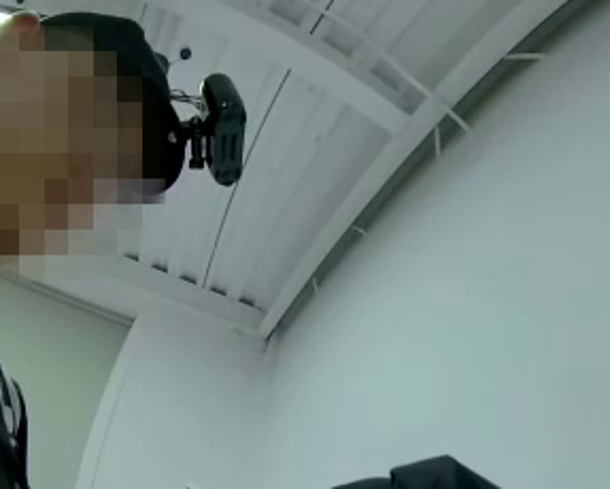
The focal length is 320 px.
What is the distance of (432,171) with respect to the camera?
1318mm

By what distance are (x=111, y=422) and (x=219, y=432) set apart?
2.285ft

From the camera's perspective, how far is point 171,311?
7.979 ft

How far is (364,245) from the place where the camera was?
65.34 inches

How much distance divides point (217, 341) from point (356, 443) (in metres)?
1.75

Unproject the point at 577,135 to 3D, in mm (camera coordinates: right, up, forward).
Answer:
(622, 323, 633)

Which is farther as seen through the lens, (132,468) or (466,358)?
(132,468)

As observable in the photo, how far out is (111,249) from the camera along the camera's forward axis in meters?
2.47

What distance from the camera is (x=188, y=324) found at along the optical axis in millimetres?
2408

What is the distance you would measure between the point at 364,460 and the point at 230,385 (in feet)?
5.35

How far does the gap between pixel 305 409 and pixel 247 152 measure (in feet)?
4.26

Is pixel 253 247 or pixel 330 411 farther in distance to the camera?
pixel 253 247

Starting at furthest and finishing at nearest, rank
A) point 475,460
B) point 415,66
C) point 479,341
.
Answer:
point 415,66 → point 479,341 → point 475,460

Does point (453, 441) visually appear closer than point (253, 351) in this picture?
Yes

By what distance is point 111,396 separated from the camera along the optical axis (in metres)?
1.90

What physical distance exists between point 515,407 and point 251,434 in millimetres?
1936

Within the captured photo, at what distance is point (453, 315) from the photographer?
72.5 centimetres

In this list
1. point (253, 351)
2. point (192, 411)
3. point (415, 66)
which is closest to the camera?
point (415, 66)

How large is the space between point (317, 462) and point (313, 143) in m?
1.42

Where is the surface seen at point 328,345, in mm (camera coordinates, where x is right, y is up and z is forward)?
(95, -455, 1441)

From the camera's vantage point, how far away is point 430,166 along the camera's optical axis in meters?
1.37

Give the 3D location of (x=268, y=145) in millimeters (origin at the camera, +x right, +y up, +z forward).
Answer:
(-186, 491, 1718)

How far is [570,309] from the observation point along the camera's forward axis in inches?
16.84
